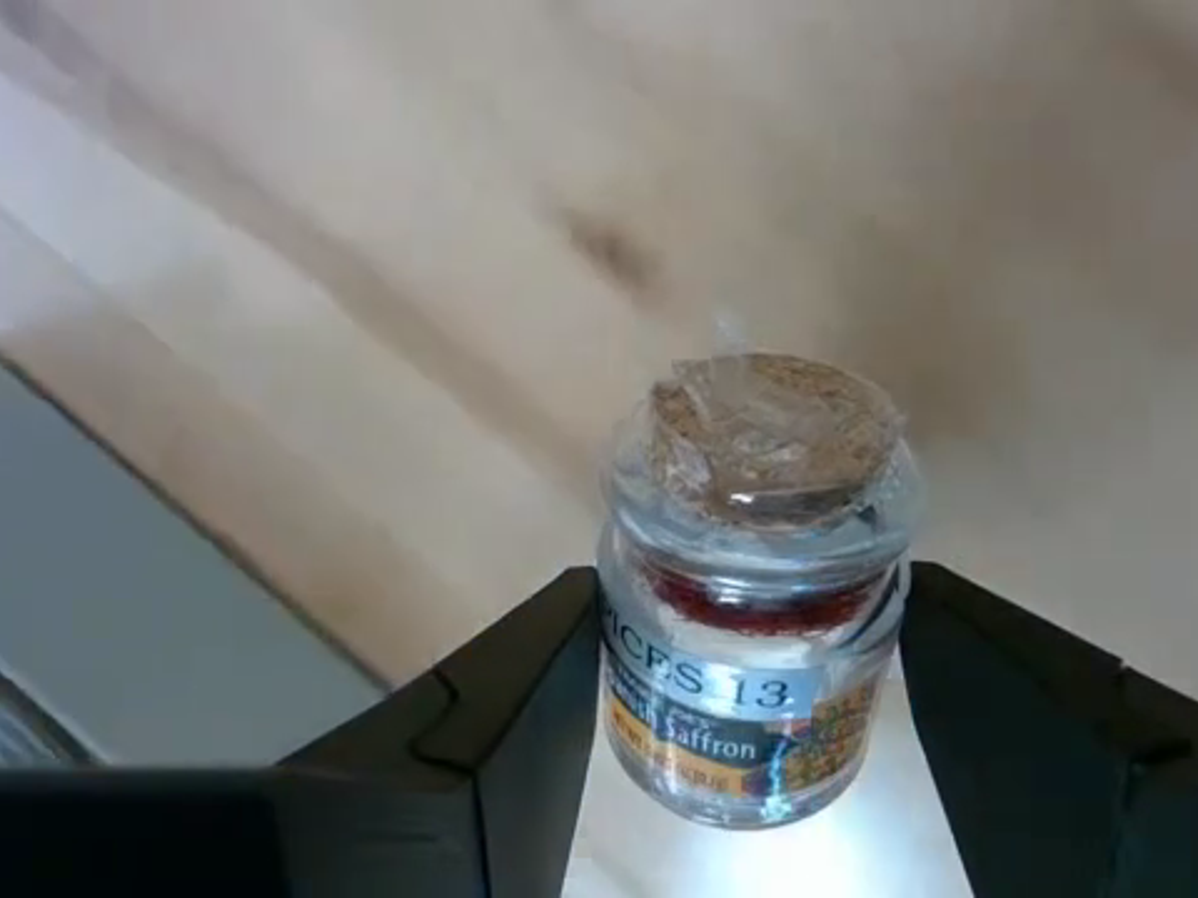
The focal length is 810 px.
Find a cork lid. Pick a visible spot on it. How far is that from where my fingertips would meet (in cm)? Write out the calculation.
Where the fingertips would meet: at (753, 597), depth ≈ 11.0 cm
Cork lid: at (774, 432), depth ≈ 9.4 cm
Ahead = object depth − fingertip depth = 9.4 − 11.0 = -1.6 cm
Right of the fingertips ≈ 0.1 cm
Down from the fingertips ≈ -2.2 cm
Straight-line distance = √(ahead² + right² + down²) = √((-1.6)² + 0.1² + (-2.2)²) = 2.7 cm
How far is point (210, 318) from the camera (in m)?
0.18
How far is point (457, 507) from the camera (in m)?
0.18
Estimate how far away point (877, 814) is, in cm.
17.1
